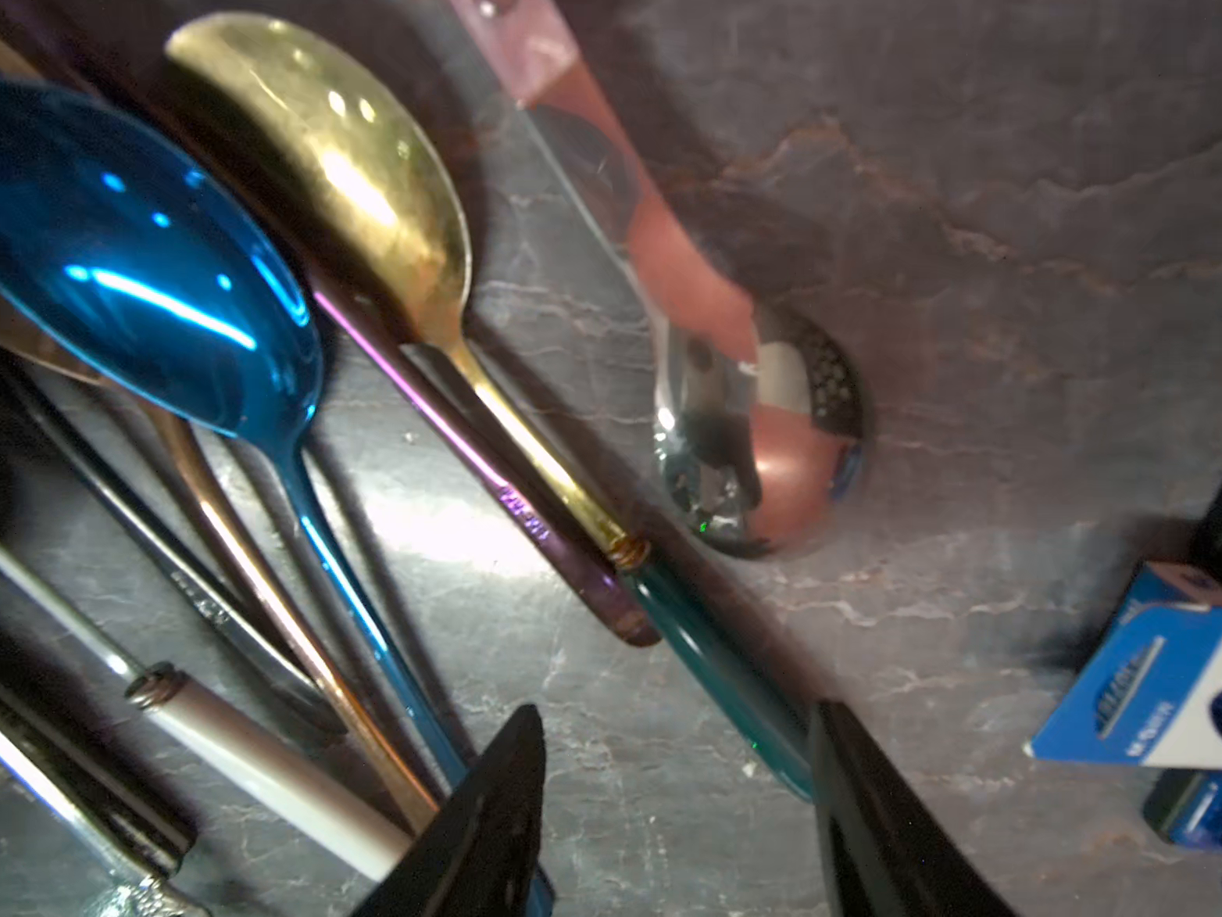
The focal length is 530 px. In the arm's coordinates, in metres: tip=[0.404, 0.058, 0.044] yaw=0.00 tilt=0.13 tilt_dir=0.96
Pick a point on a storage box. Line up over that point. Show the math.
Storage box: pixel (1210, 684)
Spot straight below the gripper: (672, 645)
Gap right in the picture ≈ 0.127 m
Gap up in the picture ≈ -0.013 m
Picture right, in the arm's axes = (cos(yaw), sin(yaw)) = (cos(0.00), sin(0.00)) = (1.000, 0.000)
Picture up, in the arm's axes = (-sin(yaw), cos(yaw)) = (0.000, 1.000)
Move = gap right · picture right + gap up · picture up = 0.127 · (1.000, 0.000) + (-0.013) · (0.000, 1.000) = (0.127, -0.013) m
New position = tip + move = (0.404, 0.058) + (0.127, -0.013) = (0.531, 0.045) m
Distance to move = √(0.127² + (-0.013)²) = 0.128 m
Already lined up (within 0.02 m)? 0.128 ≥ 0.02, so no
